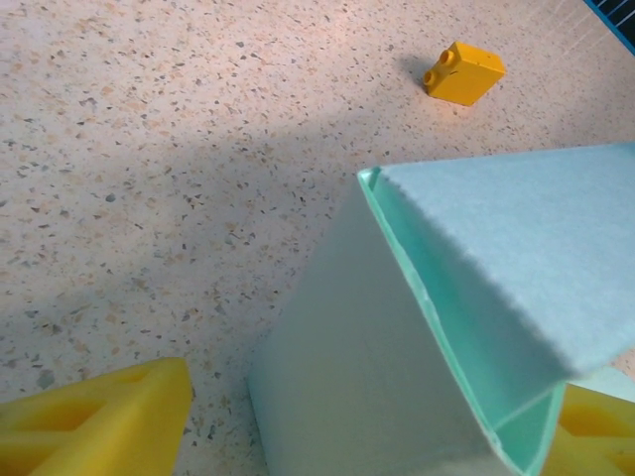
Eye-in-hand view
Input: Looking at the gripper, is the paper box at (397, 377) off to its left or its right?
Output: right
